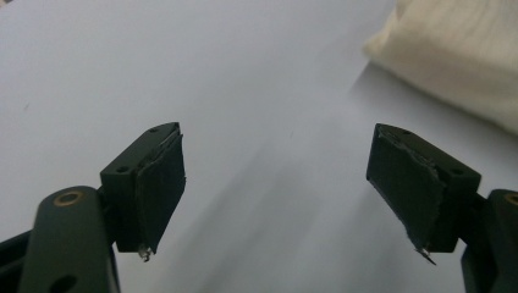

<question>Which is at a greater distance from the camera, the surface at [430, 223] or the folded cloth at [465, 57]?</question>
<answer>The folded cloth at [465, 57].</answer>
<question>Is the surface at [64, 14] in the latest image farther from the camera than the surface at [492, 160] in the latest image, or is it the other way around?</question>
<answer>The surface at [64, 14] in the latest image.</answer>
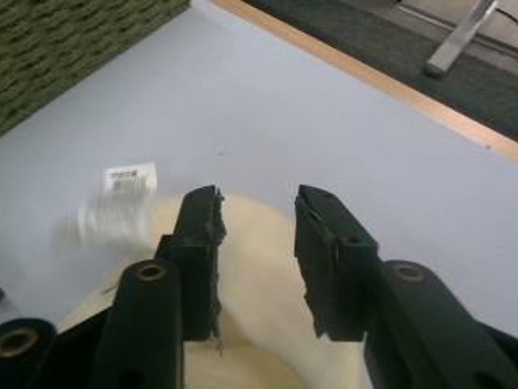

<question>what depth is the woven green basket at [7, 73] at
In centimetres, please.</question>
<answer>22.1 cm.</answer>
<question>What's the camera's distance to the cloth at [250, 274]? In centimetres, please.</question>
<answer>21.2 cm.</answer>
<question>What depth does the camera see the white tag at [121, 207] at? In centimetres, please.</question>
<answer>22.5 cm.</answer>
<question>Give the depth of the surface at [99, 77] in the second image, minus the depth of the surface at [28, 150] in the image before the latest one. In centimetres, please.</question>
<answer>11.7 cm.</answer>
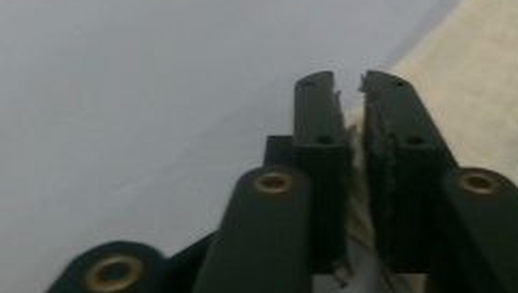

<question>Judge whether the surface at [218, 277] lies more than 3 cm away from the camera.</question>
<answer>Yep.</answer>
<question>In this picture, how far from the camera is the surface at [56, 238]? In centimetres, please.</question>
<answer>10.5 cm.</answer>
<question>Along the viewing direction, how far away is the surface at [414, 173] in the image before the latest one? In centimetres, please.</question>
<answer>25.8 cm.</answer>
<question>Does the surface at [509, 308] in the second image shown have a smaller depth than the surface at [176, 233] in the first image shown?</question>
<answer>Nope.</answer>
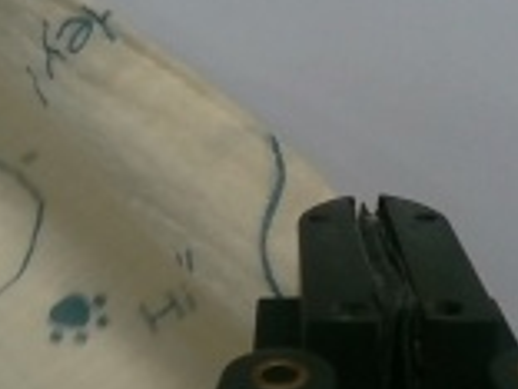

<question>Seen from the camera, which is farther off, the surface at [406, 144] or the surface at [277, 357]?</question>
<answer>The surface at [406, 144].</answer>
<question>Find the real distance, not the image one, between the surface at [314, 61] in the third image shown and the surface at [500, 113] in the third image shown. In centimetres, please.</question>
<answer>4.9 cm.</answer>
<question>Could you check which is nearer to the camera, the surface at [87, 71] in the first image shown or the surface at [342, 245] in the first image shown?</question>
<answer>The surface at [342, 245] in the first image shown.</answer>
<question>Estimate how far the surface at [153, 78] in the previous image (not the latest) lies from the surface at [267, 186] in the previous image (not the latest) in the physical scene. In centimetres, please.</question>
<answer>5.9 cm.</answer>
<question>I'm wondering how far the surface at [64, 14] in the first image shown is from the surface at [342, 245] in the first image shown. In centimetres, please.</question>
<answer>27.6 cm.</answer>
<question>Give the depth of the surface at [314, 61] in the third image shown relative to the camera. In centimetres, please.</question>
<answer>12.5 cm.</answer>
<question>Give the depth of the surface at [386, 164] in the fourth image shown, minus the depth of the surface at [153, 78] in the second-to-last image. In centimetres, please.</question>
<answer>8.1 cm.</answer>
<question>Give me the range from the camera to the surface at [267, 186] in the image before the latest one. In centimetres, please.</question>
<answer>7.7 cm.</answer>
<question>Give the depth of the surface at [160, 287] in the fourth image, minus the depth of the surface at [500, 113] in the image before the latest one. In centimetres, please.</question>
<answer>8.5 cm.</answer>
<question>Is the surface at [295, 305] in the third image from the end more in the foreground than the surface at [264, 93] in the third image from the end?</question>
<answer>Yep.</answer>
